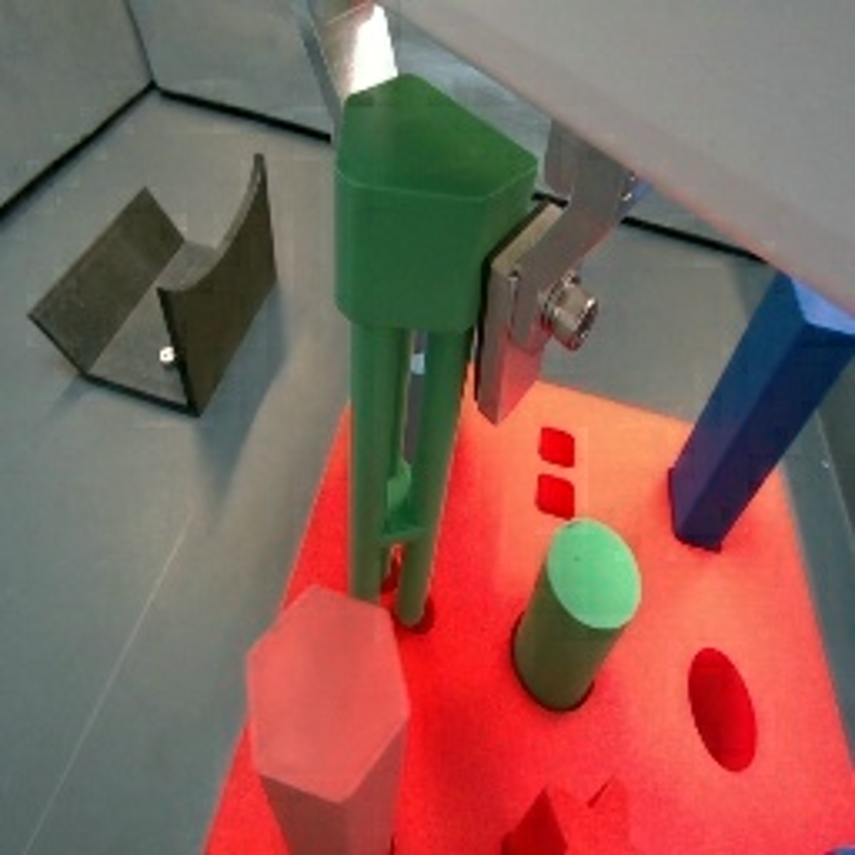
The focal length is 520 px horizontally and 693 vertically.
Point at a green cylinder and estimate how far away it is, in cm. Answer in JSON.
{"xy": [589, 586], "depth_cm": 17.4}
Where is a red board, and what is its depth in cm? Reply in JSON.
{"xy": [479, 749], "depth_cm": 19.3}
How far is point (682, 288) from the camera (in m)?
0.439
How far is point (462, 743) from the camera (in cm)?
19.4
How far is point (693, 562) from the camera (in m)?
0.242
